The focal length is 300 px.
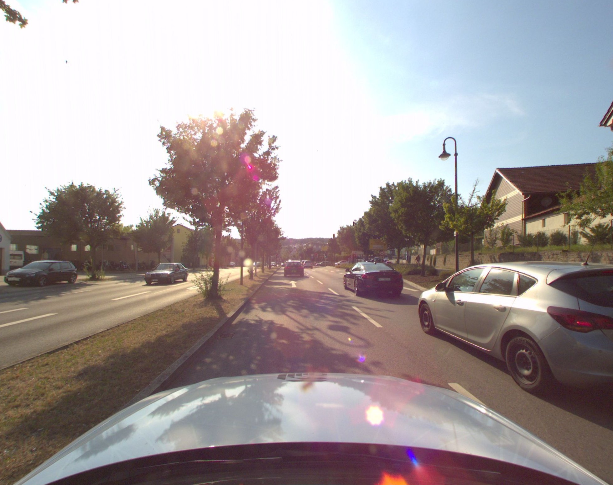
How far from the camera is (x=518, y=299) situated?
371 centimetres

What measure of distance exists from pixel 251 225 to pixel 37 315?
13.4 meters

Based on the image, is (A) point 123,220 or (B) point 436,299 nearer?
(B) point 436,299

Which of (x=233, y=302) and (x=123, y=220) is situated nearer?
(x=233, y=302)

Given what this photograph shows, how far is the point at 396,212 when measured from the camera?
21.9 m

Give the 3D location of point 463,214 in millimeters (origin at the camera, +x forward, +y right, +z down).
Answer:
(12371, 6237, -1072)

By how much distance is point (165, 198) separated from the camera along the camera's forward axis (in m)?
9.35

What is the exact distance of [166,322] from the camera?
6.71 meters

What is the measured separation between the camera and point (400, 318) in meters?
7.67

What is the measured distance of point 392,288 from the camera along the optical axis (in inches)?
449

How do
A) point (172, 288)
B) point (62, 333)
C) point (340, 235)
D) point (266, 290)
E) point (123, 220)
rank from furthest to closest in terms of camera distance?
point (340, 235), point (123, 220), point (172, 288), point (266, 290), point (62, 333)

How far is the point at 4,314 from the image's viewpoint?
8.72m

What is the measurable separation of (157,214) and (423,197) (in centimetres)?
2700

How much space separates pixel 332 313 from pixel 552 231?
24.0 meters

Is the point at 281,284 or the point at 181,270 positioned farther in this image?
the point at 181,270

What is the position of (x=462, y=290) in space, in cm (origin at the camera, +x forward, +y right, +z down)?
(518, 263, 81)

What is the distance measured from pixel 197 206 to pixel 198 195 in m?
1.23

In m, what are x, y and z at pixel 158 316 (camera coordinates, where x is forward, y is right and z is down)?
(7.56, -3.79, 1.85)

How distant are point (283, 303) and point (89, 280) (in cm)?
1957

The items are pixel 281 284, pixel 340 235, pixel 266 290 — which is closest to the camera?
pixel 266 290

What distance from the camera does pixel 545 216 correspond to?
2500cm

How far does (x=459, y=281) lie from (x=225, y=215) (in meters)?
7.46

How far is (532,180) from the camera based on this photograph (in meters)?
29.3
